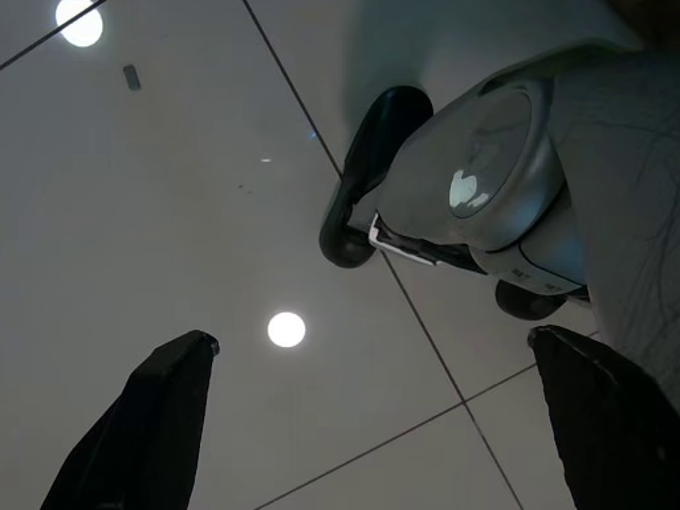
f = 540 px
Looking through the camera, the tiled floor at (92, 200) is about 55.2cm away.
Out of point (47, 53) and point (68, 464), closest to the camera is point (68, 464).
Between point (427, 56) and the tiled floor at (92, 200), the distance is 37.8cm.
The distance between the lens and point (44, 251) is 55.9cm.
